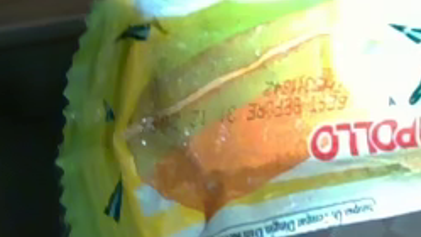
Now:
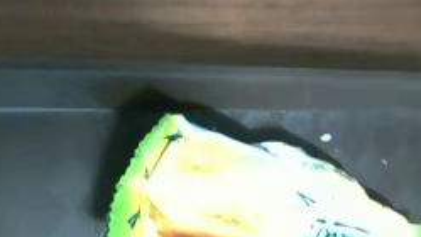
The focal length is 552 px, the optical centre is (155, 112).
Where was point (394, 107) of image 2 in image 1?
out of view
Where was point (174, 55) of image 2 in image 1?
out of view
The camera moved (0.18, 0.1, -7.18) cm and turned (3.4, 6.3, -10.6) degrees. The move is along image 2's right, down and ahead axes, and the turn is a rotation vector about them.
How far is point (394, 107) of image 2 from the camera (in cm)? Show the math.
In image 1: out of view, so can't triangulate
Depth ≈ 22.9 cm
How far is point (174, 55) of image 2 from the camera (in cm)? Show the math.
In image 1: out of view, so can't triangulate
Depth ≈ 19.5 cm
